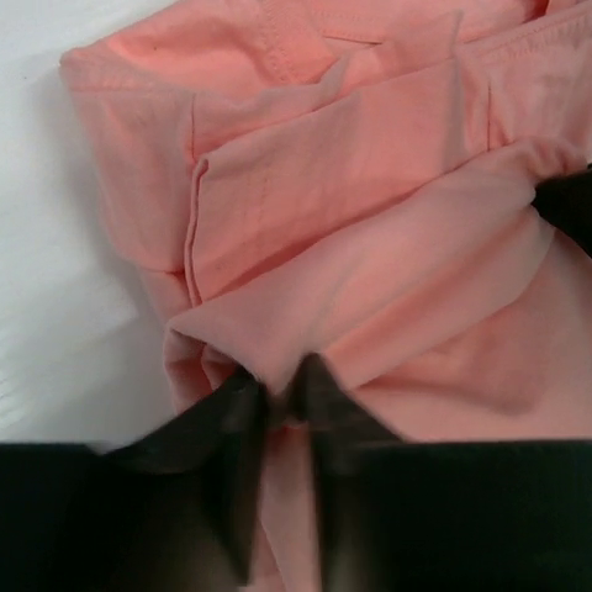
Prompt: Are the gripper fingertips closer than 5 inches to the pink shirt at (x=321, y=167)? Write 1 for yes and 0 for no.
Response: 1

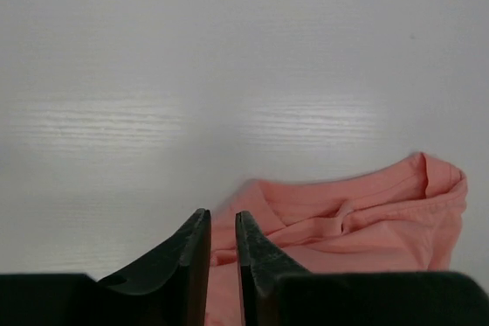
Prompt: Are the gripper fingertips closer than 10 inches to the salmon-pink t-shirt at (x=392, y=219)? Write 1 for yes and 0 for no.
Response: 1

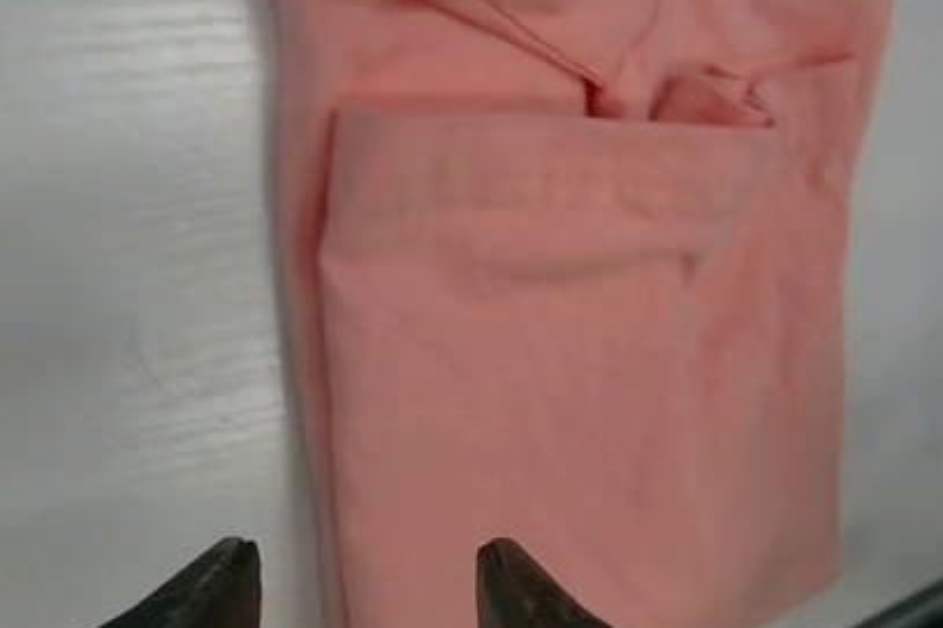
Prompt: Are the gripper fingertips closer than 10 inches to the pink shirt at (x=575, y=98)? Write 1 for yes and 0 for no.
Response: 1

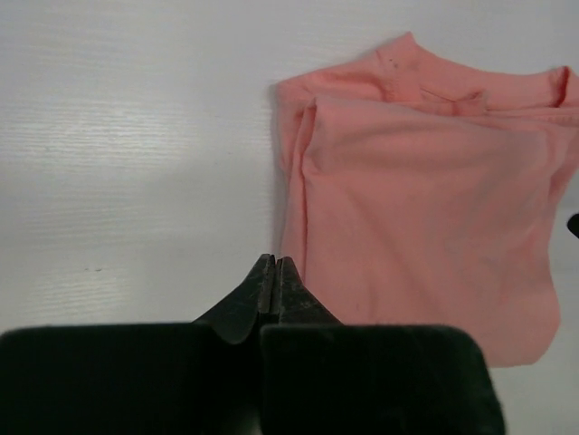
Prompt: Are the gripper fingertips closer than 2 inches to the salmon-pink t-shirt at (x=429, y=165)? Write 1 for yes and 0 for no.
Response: 0

